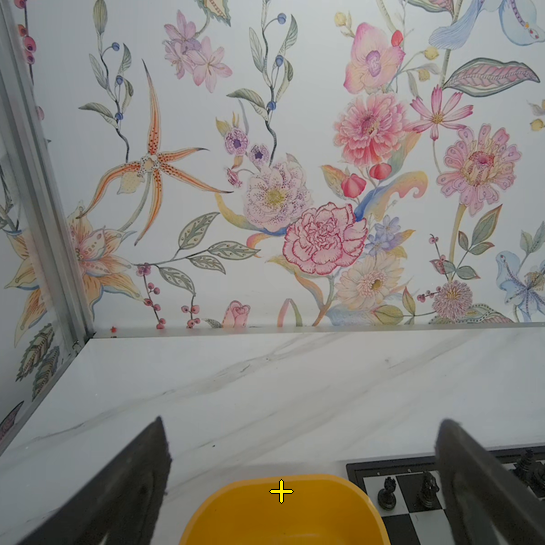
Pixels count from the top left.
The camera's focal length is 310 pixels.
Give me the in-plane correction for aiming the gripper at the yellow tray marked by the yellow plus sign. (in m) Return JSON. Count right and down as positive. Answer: {"right_m": -0.018, "down_m": 0.208}
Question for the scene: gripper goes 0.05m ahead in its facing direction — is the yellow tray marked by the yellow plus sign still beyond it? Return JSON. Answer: {"value": true}
